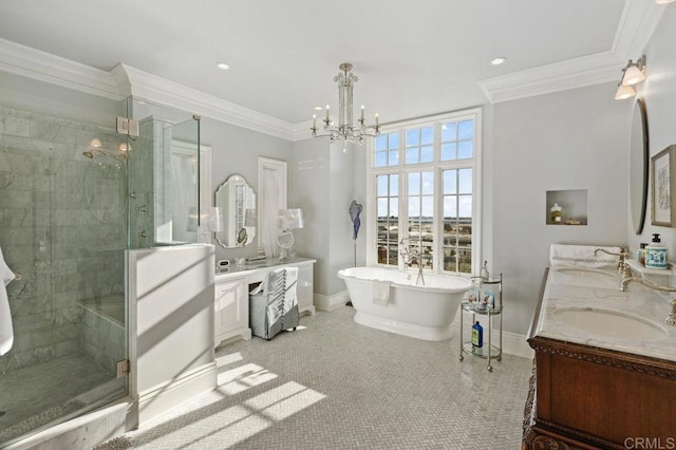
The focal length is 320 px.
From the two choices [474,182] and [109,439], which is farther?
[474,182]

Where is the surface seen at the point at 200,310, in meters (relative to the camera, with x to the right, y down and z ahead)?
(-1.12, 0.69, 2.57)

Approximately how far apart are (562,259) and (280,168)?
3.78 metres

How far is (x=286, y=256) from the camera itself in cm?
469

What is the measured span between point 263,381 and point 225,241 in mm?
2008

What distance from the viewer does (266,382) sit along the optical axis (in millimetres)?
2727

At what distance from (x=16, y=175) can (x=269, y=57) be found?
2.27 m

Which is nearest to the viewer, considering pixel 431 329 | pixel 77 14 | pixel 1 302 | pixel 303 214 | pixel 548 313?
pixel 548 313

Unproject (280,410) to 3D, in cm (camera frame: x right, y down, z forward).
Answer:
(-42, 136, 233)

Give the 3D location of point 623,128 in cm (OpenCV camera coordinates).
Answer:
(255, -86, 284)

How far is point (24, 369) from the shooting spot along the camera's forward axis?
2.34m

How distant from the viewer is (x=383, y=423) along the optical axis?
2199mm

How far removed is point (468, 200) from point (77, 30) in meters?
4.35

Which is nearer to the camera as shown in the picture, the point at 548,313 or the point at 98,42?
the point at 548,313

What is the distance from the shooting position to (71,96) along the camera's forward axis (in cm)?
297

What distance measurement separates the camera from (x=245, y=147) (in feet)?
14.4

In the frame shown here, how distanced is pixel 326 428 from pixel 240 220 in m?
2.90

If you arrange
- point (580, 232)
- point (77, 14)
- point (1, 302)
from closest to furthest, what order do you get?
point (1, 302)
point (77, 14)
point (580, 232)

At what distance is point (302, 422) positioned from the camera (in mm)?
2201

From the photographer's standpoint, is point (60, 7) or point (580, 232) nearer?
point (60, 7)

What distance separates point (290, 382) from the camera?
2.72m

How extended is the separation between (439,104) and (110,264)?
396cm

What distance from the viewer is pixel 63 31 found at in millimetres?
2430
